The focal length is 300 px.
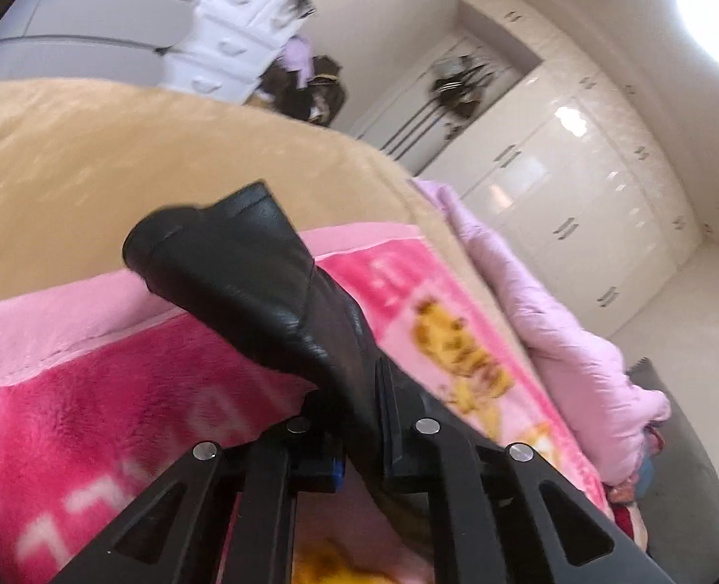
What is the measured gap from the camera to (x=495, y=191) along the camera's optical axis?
88.80 inches

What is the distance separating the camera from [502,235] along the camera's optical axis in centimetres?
234.9

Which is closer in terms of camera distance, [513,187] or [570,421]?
[570,421]

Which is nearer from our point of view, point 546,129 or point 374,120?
point 546,129

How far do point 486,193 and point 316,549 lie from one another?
102.94 inches

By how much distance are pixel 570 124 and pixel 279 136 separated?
2.57 m

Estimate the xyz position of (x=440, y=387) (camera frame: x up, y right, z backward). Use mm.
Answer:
(-107, 91, -319)

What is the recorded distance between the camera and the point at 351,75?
7.147 ft

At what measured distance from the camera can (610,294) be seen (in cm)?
209.2

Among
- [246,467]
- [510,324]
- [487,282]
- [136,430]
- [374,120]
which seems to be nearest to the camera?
[246,467]

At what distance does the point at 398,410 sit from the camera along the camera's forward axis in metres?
0.08

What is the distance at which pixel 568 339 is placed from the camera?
779mm

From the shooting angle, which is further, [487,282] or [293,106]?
[293,106]

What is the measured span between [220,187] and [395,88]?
3246 mm

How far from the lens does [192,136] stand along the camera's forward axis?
1.010 feet

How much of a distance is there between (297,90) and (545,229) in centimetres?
216.5

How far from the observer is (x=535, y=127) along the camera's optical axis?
1930mm

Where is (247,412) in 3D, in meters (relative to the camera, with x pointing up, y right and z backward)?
(-0.070, -0.065, -0.157)

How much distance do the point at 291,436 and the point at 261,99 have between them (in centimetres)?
159.4

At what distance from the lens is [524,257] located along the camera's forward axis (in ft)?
7.65

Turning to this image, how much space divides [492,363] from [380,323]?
0.761ft

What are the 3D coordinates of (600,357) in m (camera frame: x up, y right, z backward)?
(-0.205, 0.762, -0.713)

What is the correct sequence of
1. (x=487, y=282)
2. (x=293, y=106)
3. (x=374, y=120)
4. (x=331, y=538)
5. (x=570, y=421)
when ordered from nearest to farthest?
(x=331, y=538) → (x=570, y=421) → (x=487, y=282) → (x=293, y=106) → (x=374, y=120)
